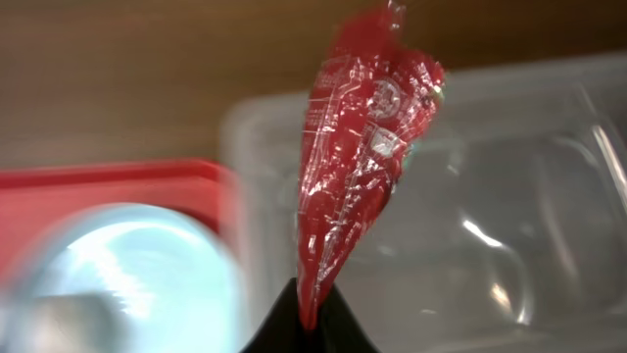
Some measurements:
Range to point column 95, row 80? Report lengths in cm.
29.5 cm
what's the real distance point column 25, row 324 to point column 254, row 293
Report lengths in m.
0.174 m
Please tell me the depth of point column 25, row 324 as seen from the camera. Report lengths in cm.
23.9 cm
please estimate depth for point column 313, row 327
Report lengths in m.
0.072 m
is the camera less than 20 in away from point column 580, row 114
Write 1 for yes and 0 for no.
1
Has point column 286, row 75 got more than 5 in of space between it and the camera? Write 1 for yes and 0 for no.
1
